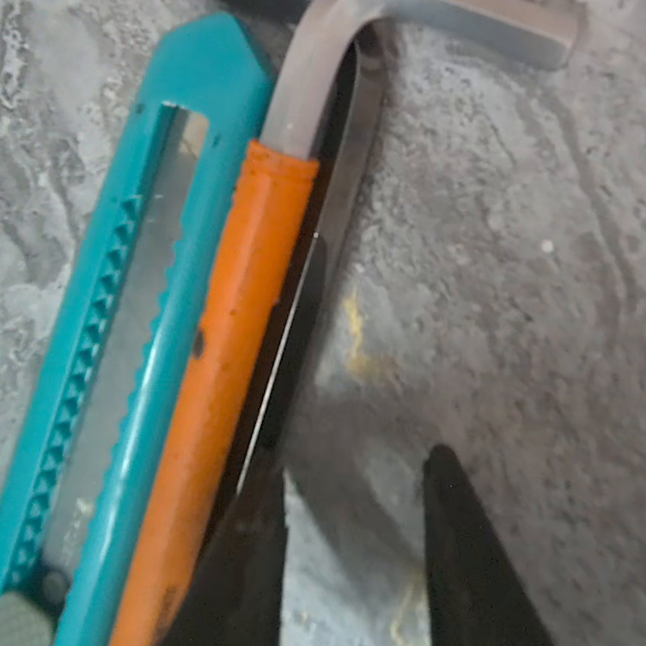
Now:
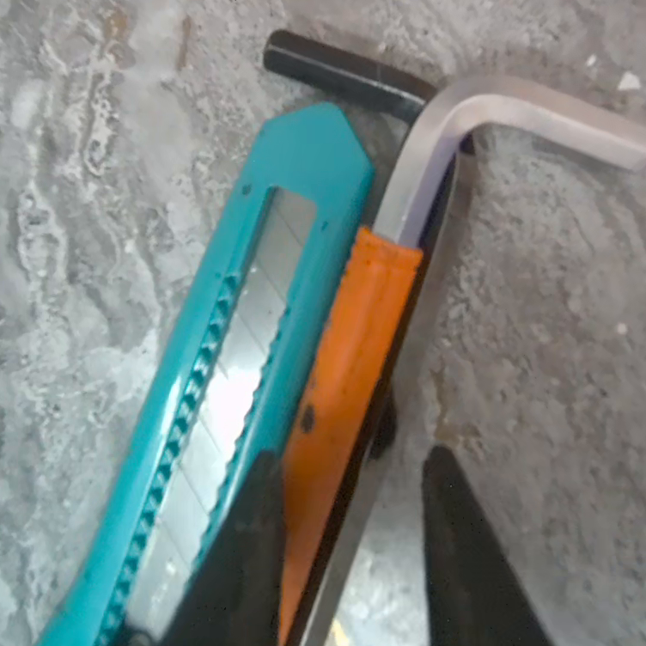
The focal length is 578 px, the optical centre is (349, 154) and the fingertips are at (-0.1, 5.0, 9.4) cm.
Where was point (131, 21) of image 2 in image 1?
out of view
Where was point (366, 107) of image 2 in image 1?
[271, 19]
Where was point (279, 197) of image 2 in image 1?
[181, 117]
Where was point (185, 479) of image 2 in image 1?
[93, 415]
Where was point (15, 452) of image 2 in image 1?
out of view
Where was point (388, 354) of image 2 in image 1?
[287, 275]
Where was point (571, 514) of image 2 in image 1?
[496, 450]
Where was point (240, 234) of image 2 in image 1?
[135, 156]
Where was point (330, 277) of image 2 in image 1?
[223, 194]
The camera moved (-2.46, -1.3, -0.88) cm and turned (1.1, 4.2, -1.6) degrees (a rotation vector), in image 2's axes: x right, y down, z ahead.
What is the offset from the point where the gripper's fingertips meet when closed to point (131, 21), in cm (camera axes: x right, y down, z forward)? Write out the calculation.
Same point in image 1: out of view, so can't triangulate
Depth by eye ≈ 12.3 cm
Right of the camera = (x − centre x) × depth ÷ focal length = (131 − 349) × 12.3 ÷ 578 = -4.6 cm
Down from the camera = (y − centre y) × depth ÷ focal length = (21 − 154) × 12.3 ÷ 578 = -2.8 cm
From the fingertips = (right, down, depth) − fingertips = (-4.6, -2.8, 12.3) − (-0.1, 5.0, 9.4) = (-4.5, -7.8, 2.9) cm
Between the fingers? no
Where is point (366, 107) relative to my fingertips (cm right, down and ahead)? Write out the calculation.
Same point in image 1: (271, 19)
Lens distortion: small
Without the rotation = (271, 19) rotated by (-1.1, -4.2, 1.6) degrees = (231, 26)
Shift in x = 231 − 366 = -135 px
Pixels from centre = 231 − 349 = -118 px
Depth = (focal length × move right − pixels from centre × move ahead) ÷ shift = (578 × (-2.46) − (-118) × (-0.88)) ÷ (-135) = (-1421.88 − 103.84) ÷ (-135) = -1525.72 ÷ (-135) = 11.3 cm
Right of the camera = (x − centre x) × depth ÷ focal length = (366 − 349) × 11.3 ÷ 578 = 0.3 cm
Down from the camera = (y − centre y) × depth ÷ focal length = (107 − 154) × 11.3 ÷ 578 = -0.9 cm
From the fingertips = (right, down, depth) − fingertips = (0.3, -0.9, 11.3) − (-0.1, 5.0, 9.4) = (0.4, -5.9, 1.9) cm
Between the fingers? no
